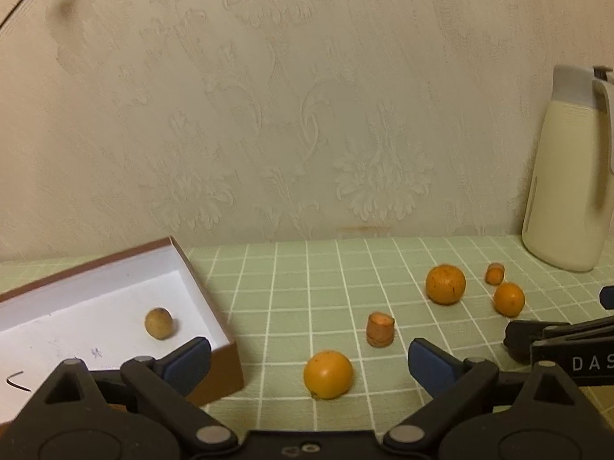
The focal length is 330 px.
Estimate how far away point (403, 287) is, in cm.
33.5
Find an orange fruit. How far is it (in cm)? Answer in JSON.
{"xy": [327, 376], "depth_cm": 20.4}
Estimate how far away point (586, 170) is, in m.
0.28
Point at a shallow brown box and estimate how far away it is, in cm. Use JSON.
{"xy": [88, 311], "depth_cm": 30.2}
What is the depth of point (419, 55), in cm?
34.2
